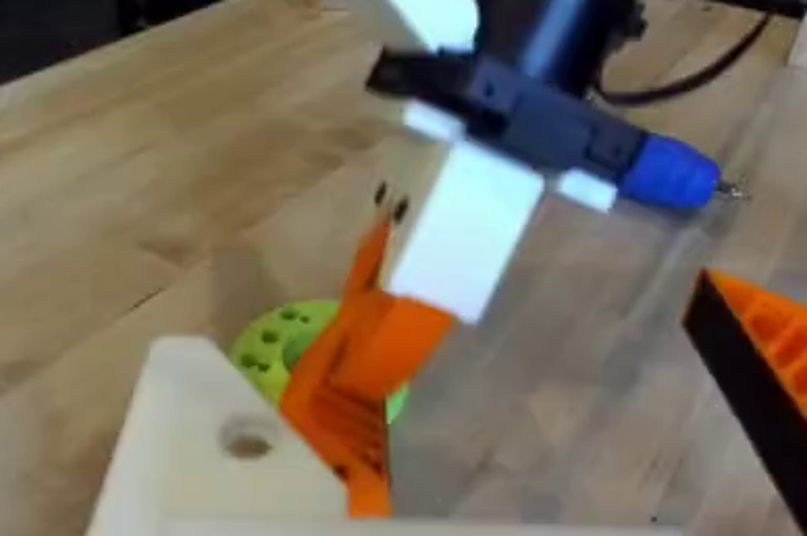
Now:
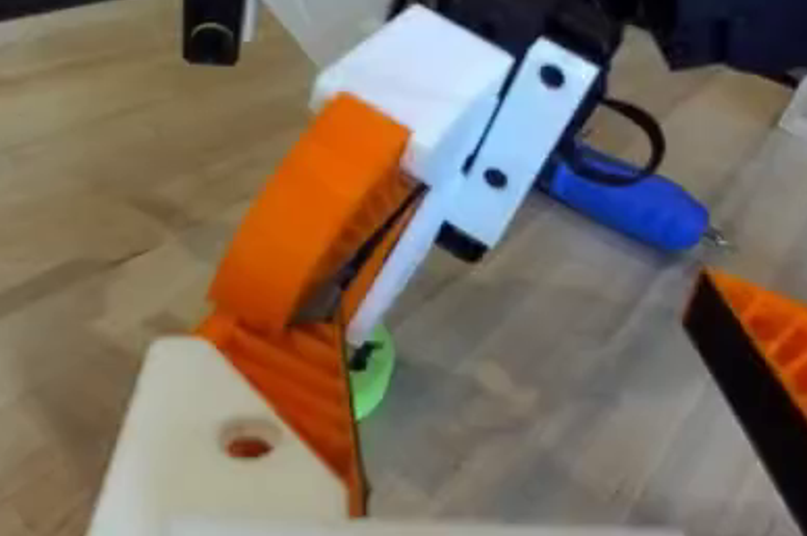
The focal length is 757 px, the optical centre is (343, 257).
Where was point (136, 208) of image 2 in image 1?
[145, 251]
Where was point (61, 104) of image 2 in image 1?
[64, 159]
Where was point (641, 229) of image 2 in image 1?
[652, 193]
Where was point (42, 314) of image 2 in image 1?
[65, 369]
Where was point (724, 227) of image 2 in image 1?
[739, 176]
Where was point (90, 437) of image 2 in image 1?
hidden
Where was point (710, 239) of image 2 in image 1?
[723, 193]
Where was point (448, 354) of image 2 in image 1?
[466, 350]
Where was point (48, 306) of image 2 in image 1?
[70, 360]
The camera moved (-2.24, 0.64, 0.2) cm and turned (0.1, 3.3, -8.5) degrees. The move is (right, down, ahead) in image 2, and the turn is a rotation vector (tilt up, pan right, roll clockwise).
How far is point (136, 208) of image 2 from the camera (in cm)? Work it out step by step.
In image 1: (145, 251)
Lens distortion: small
Corrected for the turn = (145, 251) rotated by (-0.1, -3.3, 8.5) degrees = (101, 219)
Disparity in x = 101 - 136 = -35 px
Pixels from centre = 101 - 343 = -242 px
Depth = (focal length * move right - pixels from centre * move ahead) / disparity = (757 * (-2.24) - (-242) * 0.2) / (-35) = (-1695.68 - (-48.4)) / (-35) = -1647.28 / (-35) = 47.1 cm
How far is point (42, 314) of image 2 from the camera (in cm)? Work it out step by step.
In image 1: (65, 369)
Lens distortion: small
Corrected for the turn = (65, 369) rotated by (-0.1, -3.3, 8.5) degrees = (0, 326)
Disparity in x = 0 - 42 = -42 px
Pixels from centre = 0 - 343 = -343 px
Depth = (focal length * move right - pixels from centre * move ahead) / disparity = (757 * (-2.24) - (-343) * 0.2) / (-42) = (-1695.68 - (-68.6)) / (-42) = -1627.08 / (-42) = 38.7 cm
